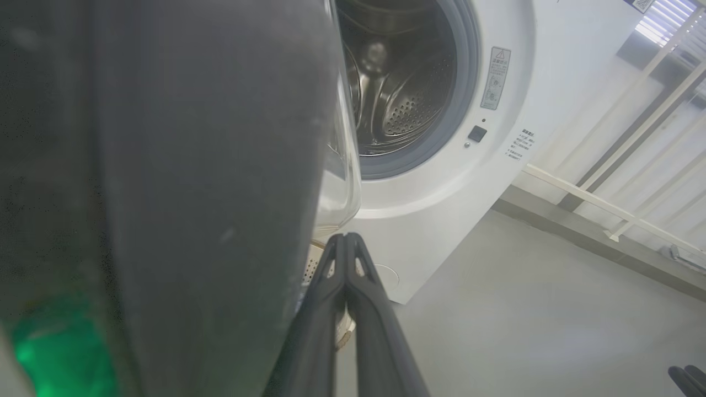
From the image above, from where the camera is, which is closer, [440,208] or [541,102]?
[541,102]

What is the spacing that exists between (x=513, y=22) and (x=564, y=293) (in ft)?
3.397

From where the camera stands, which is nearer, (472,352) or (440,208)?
(440,208)

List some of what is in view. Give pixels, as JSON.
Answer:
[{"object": "door", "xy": [165, 193]}]

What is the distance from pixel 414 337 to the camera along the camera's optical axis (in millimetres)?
622

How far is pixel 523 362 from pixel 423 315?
0.282 m

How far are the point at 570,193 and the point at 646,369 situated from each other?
865 mm

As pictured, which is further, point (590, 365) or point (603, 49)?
point (590, 365)

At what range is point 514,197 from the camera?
1349mm

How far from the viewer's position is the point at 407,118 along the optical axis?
1.479 ft

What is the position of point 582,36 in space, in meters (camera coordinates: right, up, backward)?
(0.277, 0.189, -0.317)

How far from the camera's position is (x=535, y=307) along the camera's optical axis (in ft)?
2.813

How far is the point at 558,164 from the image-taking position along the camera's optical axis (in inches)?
50.87

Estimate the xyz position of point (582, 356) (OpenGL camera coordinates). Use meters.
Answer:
(0.666, -0.471, -0.764)

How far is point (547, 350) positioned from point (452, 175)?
0.652m

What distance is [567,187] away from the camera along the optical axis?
1.314m

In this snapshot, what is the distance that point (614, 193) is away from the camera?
4.345 ft

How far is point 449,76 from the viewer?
0.389 meters
